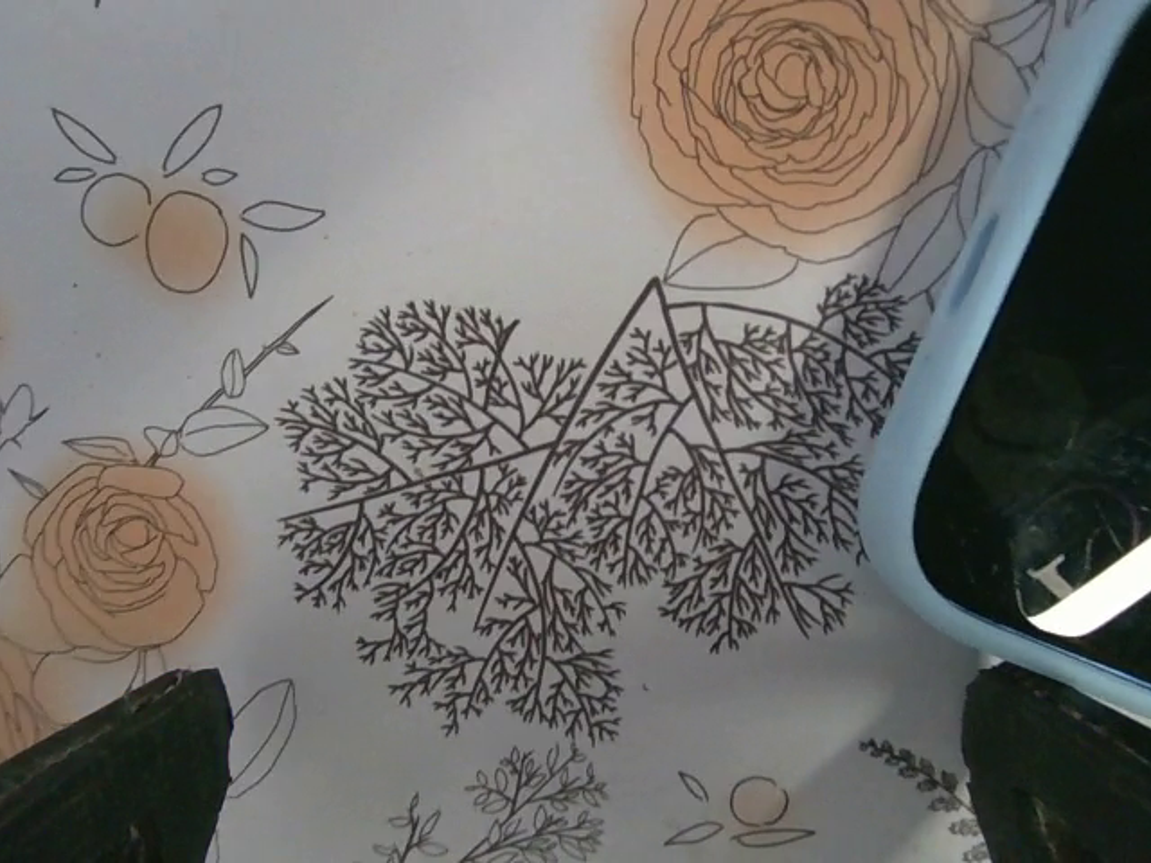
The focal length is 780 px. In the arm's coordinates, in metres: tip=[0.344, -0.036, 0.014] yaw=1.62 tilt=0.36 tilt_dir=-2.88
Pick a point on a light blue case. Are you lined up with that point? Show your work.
Light blue case: pixel (1054, 115)
Spot straight below the gripper: (597, 692)
Error right in the picture ≈ 0.051 m
Error up in the picture ≈ 0.070 m
Picture right, in the arm's axes = (cos(yaw), sin(yaw)) = (cos(1.62), sin(1.62)) = (-0.049, 0.999)
Picture up, in the arm's axes = (-sin(yaw), cos(yaw)) = (-0.999, -0.049)
Move = error right · picture right + error up · picture up = 0.051 · (-0.049, 0.999) + 0.070 · (-0.999, -0.049) = (-0.072, 0.048) m
Target = tip + move = (0.344, -0.036) + (-0.072, 0.048) = (0.272, 0.012) m
Length of the move = √((-0.072)² + 0.048²) = 0.087 m
Lined up (within 0.02 m)? 0.087 ≥ 0.02, so no
